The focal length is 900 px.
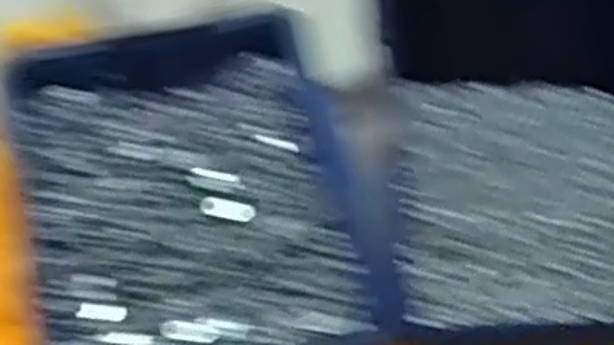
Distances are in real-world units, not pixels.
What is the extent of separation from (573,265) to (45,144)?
19.9 centimetres

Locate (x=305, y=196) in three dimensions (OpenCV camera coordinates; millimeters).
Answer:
(-1, 9, 339)

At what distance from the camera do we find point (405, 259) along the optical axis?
32.3 centimetres

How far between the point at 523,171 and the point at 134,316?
0.158 m

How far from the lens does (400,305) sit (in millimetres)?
316

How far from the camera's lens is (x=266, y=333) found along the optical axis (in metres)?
0.317

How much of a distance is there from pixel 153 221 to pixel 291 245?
0.170 ft

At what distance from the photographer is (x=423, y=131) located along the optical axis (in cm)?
36.6

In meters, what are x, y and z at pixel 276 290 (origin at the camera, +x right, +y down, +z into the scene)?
(-0.011, 0.043, 0.325)

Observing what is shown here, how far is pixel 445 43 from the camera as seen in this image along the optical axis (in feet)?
1.519

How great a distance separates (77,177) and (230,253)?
6.2 centimetres

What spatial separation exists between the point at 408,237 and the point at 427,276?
16mm

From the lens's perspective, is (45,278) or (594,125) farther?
(594,125)

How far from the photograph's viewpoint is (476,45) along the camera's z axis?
1.498ft

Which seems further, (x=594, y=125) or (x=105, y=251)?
(x=594, y=125)

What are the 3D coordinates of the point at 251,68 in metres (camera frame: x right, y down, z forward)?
(-0.022, -0.041, 0.359)

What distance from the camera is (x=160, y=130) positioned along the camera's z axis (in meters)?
0.349

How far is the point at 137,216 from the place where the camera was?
33.2 centimetres

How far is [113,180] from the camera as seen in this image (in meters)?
0.337

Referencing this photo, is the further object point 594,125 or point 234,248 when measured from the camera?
point 594,125

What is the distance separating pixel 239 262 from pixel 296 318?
30mm
